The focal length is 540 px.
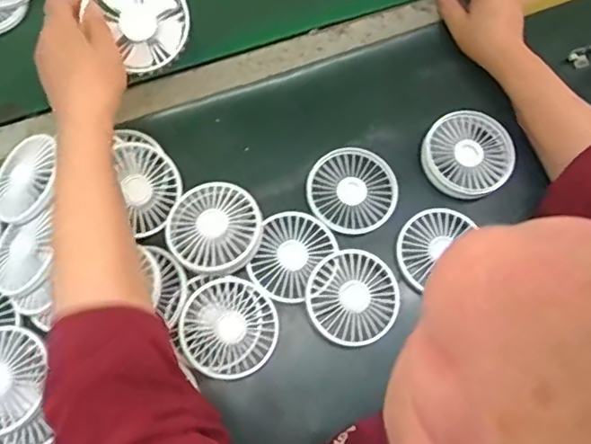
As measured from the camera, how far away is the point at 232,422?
1.594ft

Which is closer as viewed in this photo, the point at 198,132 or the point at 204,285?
the point at 204,285

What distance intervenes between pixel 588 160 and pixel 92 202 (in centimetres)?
44.9

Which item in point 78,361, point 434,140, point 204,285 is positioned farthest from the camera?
point 434,140

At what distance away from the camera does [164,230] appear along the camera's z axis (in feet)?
1.67

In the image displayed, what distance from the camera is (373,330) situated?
0.50m

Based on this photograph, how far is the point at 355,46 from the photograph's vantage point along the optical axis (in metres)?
0.59

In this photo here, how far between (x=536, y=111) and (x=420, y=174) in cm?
13.5

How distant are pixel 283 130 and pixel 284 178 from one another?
0.05 m

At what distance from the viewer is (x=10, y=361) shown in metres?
0.46

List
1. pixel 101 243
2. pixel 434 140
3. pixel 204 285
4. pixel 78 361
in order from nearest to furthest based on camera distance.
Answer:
pixel 78 361 < pixel 101 243 < pixel 204 285 < pixel 434 140

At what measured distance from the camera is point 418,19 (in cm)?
60.6

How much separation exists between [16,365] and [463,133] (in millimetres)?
471

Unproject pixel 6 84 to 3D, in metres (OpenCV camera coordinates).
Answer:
(-0.357, -0.170, 0.669)

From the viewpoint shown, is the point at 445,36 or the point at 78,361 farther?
the point at 445,36

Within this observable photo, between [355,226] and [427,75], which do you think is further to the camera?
[427,75]

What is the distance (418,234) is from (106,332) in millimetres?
308

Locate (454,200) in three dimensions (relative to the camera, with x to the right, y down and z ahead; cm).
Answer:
(16.3, -2.2, 55.4)

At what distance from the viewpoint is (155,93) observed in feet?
1.82

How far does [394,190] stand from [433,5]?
230 mm

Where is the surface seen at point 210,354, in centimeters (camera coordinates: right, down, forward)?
(-7.6, 11.9, 48.7)

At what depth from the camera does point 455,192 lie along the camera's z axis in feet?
1.76

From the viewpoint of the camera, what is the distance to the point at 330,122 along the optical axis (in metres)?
0.56
